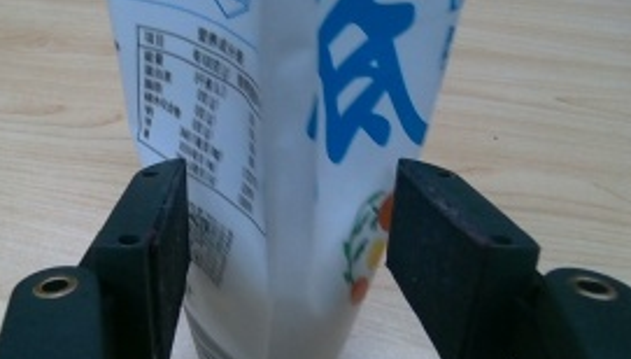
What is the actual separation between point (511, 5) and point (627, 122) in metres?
0.12

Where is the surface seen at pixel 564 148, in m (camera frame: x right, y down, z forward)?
(0.116, -0.015, 0.256)

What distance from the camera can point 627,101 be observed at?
286mm

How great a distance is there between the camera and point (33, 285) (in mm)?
64

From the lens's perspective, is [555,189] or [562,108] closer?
[555,189]

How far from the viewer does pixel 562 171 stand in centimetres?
24.4

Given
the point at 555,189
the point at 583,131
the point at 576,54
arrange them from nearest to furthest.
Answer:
the point at 555,189 < the point at 583,131 < the point at 576,54

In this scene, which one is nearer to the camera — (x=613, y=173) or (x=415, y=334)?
(x=415, y=334)

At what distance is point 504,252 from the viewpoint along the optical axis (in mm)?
76

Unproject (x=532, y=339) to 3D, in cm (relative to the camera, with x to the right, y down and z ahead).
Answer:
(3.0, 2.2, 7.5)

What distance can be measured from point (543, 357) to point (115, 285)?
0.195ft

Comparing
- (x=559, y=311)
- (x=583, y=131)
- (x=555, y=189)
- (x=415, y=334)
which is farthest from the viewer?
(x=583, y=131)

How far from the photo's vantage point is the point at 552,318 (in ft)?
0.23

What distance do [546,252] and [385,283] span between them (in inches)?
2.62

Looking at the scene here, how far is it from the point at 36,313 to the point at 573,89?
29.5cm

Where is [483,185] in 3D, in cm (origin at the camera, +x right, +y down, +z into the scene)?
(7.2, 0.3, 23.3)

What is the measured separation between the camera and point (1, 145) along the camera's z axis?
0.23 meters

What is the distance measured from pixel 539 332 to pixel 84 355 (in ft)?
0.19

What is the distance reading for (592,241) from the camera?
217mm

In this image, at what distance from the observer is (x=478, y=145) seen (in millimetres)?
252

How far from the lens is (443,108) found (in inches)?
10.64

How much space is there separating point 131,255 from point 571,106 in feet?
0.88

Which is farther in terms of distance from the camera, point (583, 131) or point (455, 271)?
point (583, 131)
